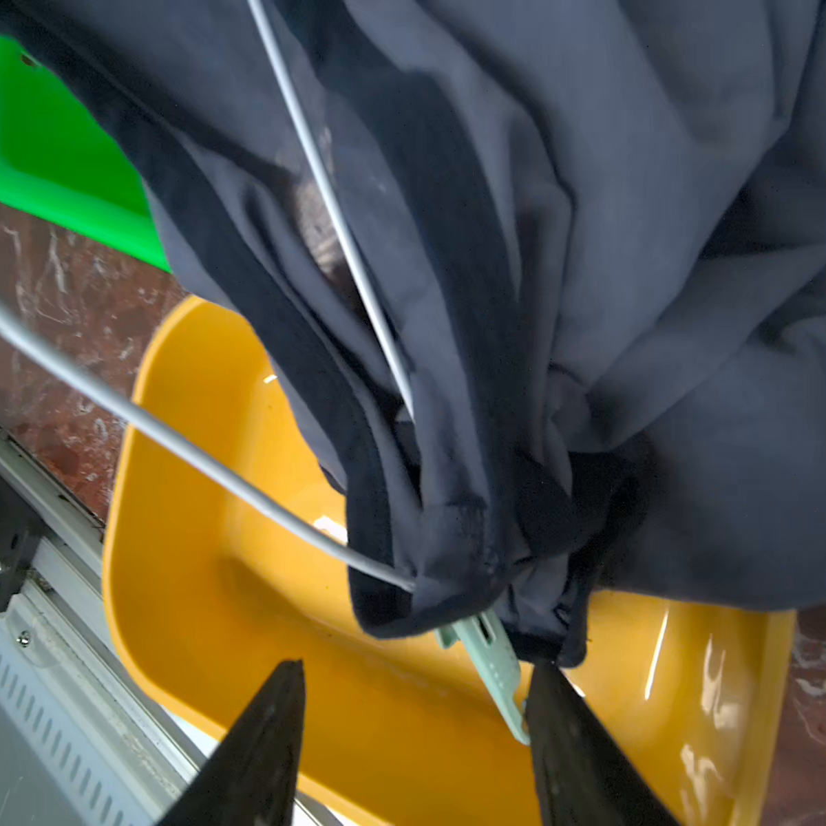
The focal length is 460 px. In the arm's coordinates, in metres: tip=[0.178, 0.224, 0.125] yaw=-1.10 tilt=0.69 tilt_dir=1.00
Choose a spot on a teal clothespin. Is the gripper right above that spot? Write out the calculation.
Teal clothespin: pixel (489, 657)
Going straight down, the gripper lands at: (486, 608)
Offset right in the picture ~ 0.000 m
Offset up in the picture ~ -0.015 m
Picture right, in the arm's axes = (cos(yaw), sin(yaw)) = (cos(-1.10), sin(-1.10)) = (0.454, -0.891)
Picture up, in the arm's axes = (-sin(yaw), cos(yaw)) = (0.891, 0.454)
Move = offset right * picture right + offset up * picture up = 0.000 * (0.454, -0.891) + (-0.015) * (0.891, 0.454) = (-0.013, -0.007) m
New position = tip + move = (0.178, 0.224) + (-0.013, -0.007) = (0.165, 0.217) m
Length of the move = sqrt((-0.013)**2 + (-0.007)**2) = 0.015 m
Lined up (within 0.02 m)? 0.015 < 0.02, so yes
